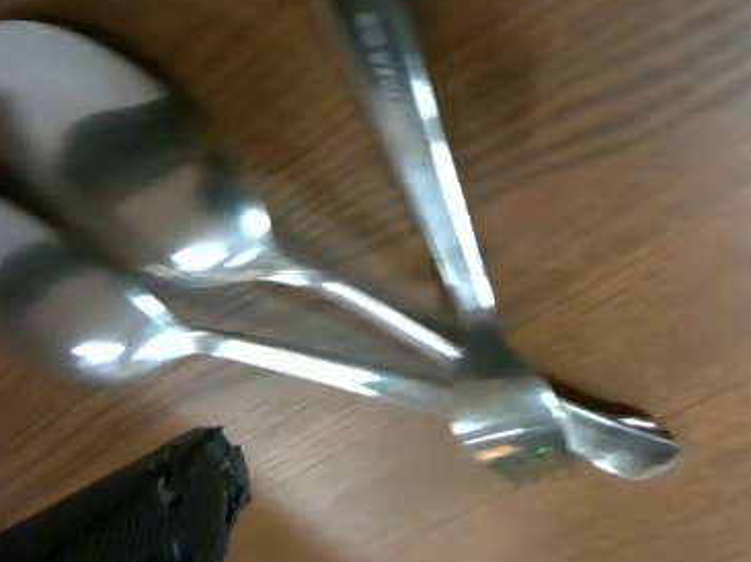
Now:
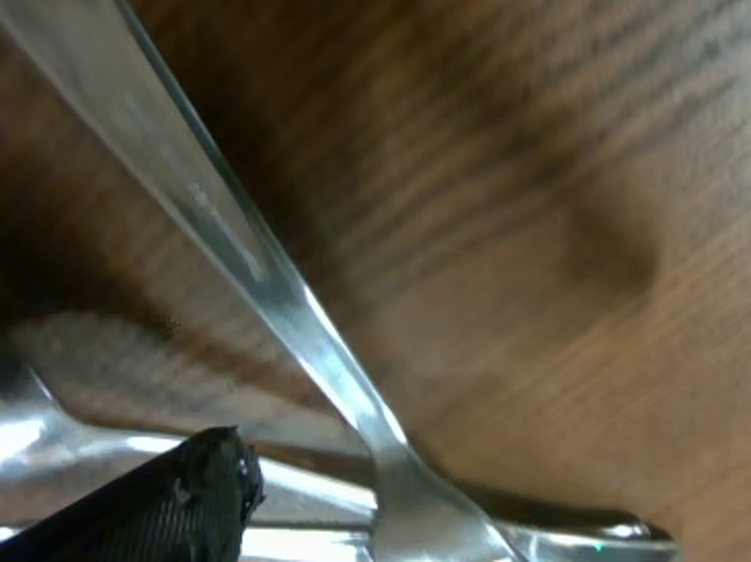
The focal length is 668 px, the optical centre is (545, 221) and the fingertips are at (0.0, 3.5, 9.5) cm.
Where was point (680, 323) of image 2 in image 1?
[712, 251]
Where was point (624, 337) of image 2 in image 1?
[669, 256]
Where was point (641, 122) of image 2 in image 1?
[711, 85]
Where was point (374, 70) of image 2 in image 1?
[530, 20]
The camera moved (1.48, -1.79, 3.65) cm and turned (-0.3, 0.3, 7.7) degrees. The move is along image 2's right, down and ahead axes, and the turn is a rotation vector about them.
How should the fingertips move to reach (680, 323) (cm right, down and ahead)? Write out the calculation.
Match in image 1: (712, 251)
Lens distortion: small
Corrected for the turn = (712, 251) rotated by (0.3, -0.3, -7.7) degrees = (711, 225)
Disparity in y = 225 - 323 = -98 px
Pixels from centre = 225 - 221 = 4 px
Depth = (focal length * move down - pixels from centre * move ahead) / disparity = (668 * (-1.79) - 4 * 3.65) / (-98) = (-1195.72 - 14.6) / (-98) = -1210.32 / (-98) = 12.4 cm
Right of the camera = (x - centre x) * depth / focal length = (680 - 545) * 12.4 / 668 = 2.5 cm
Down from the camera = (y - centre y) * depth / focal length = (323 - 221) * 12.4 / 668 = 1.9 cm
Offset = (right, down, depth) - fingertips = (2.5, 1.9, 12.4) - (0.0, 3.5, 9.5) = (2.5, -1.6, 2.9) cm
Between the fingers? no
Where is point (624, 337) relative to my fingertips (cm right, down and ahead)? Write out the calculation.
Match in image 1: (669, 256)
Lens distortion: small
Corrected for the turn = (669, 256) rotated by (0.3, -0.3, -7.7) degrees = (669, 236)
Disparity in y = 236 - 337 = -101 px
Pixels from centre = 236 - 221 = 15 px
Depth = (focal length * move down - pixels from centre * move ahead) / disparity = (668 * (-1.79) - 15 * 3.65) / (-101) = (-1195.72 - 54.75) / (-101) = -1250.47 / (-101) = 12.4 cm
Right of the camera = (x - centre x) * depth / focal length = (624 - 545) * 12.4 / 668 = 1.5 cm
Down from the camera = (y - centre y) * depth / focal length = (337 - 221) * 12.4 / 668 = 2.2 cm
Offset = (right, down, depth) - fingertips = (1.5, 2.2, 12.4) - (0.0, 3.5, 9.5) = (1.5, -1.3, 2.9) cm
Between the fingers? no
